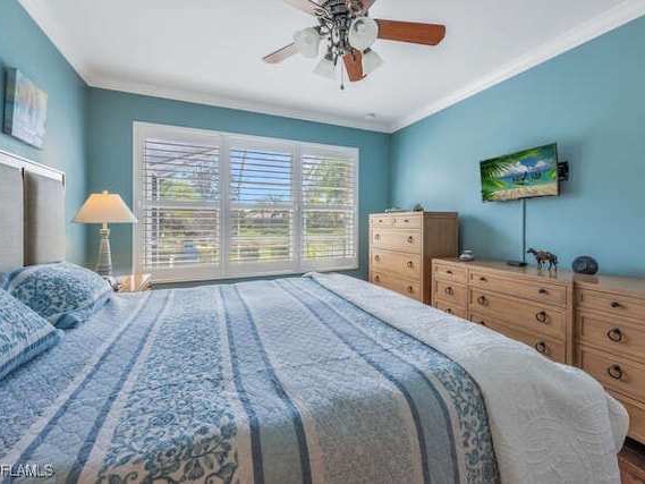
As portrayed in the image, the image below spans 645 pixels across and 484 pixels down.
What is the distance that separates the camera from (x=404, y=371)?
0.93 m

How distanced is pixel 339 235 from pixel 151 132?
2.46m

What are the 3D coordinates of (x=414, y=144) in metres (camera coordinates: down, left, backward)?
(-1.27, -1.21, -3.91)

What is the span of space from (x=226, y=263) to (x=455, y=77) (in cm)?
310

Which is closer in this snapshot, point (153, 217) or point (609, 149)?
point (609, 149)

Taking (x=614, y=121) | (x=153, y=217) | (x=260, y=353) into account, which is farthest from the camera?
(x=153, y=217)

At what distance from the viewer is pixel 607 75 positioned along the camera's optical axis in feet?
6.57

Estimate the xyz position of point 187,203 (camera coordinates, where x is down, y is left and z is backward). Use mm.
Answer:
(-424, 1473, -3427)

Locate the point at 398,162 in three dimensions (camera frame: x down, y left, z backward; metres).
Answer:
(-1.12, -1.08, -4.22)

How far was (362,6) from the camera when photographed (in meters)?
1.61

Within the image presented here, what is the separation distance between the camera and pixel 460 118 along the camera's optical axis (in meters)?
3.20

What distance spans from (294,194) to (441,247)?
190 centimetres

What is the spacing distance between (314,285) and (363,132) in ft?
9.13

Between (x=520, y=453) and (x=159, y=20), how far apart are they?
3072mm

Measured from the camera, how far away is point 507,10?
6.36 feet

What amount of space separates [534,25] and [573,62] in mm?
442

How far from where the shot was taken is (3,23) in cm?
180

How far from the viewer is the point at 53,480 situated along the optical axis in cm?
58

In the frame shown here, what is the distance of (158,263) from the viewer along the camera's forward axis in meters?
3.34

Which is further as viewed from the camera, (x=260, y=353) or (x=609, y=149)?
(x=609, y=149)

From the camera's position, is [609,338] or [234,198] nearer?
[609,338]

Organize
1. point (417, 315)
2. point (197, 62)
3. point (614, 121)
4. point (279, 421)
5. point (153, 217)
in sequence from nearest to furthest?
point (279, 421) < point (417, 315) < point (614, 121) < point (197, 62) < point (153, 217)

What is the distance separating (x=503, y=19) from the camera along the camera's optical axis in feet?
6.65
